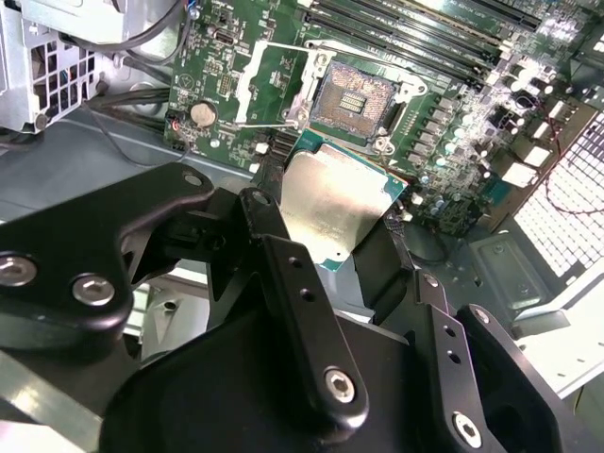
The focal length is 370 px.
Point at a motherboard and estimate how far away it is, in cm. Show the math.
Location: (430, 87)
Edge pixels: (179, 118), (568, 118)
Span in the image = 568 - 179 = 389 px
Physical span ≈ 31.4 cm
Depth = focal length · physical span / span in the image = 370 · 31.4 / 389 = 29.9 cm
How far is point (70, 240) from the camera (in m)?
0.069
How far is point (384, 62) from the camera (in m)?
0.284
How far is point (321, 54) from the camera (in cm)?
27.8
